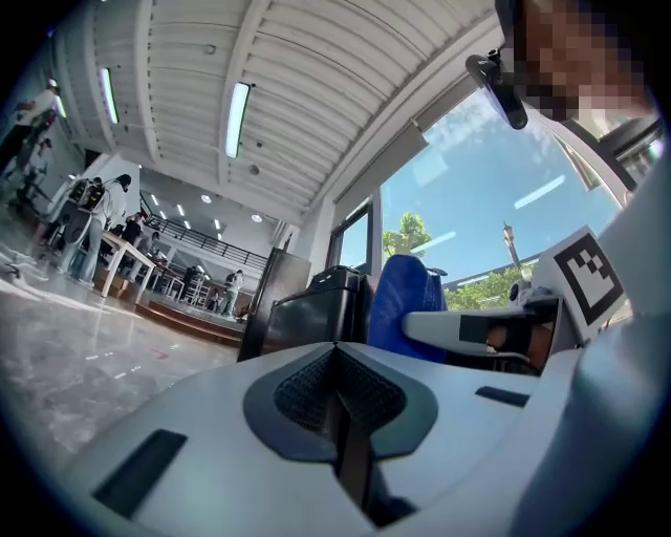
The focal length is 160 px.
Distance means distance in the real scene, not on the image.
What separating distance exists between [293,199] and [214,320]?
2.866m

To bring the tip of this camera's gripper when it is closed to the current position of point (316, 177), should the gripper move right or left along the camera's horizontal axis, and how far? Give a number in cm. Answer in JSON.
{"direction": "left", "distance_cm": 34.4}

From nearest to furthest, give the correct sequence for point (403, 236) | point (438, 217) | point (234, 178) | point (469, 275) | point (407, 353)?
1. point (407, 353)
2. point (469, 275)
3. point (438, 217)
4. point (403, 236)
5. point (234, 178)

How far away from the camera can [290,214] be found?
356.2 centimetres

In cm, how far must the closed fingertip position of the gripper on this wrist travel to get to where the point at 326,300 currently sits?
8.1

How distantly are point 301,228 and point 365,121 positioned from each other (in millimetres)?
2490

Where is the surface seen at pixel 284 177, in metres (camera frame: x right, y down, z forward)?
(-0.969, -1.739, 2.809)

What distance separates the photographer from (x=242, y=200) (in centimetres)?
310.9

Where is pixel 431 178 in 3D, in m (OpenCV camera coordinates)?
(0.972, -0.873, 1.320)

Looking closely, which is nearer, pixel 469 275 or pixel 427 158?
pixel 469 275

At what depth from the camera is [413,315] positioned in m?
0.137

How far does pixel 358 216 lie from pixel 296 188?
174.6cm

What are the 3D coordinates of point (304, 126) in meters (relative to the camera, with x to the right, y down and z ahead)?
(-0.437, -2.081, 1.886)

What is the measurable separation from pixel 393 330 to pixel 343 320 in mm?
54

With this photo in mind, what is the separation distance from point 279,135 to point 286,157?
0.416 meters

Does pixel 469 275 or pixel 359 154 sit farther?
pixel 359 154

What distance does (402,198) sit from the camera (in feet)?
5.194

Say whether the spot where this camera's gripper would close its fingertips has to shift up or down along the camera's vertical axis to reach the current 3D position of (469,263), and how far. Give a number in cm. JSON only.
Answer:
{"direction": "up", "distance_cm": 6.9}

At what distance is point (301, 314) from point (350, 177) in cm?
258.5

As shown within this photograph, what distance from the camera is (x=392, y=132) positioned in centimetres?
158.9

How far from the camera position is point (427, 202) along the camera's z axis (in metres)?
1.297

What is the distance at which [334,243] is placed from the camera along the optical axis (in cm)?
244.5

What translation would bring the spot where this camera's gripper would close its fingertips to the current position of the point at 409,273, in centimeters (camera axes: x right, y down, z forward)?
(7.2, -4.6, 4.9)

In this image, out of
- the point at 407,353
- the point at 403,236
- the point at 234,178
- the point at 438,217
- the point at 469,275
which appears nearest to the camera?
the point at 407,353

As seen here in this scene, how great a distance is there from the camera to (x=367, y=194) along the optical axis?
6.040ft

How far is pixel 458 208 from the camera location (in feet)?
3.376

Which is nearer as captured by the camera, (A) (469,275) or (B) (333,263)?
(A) (469,275)
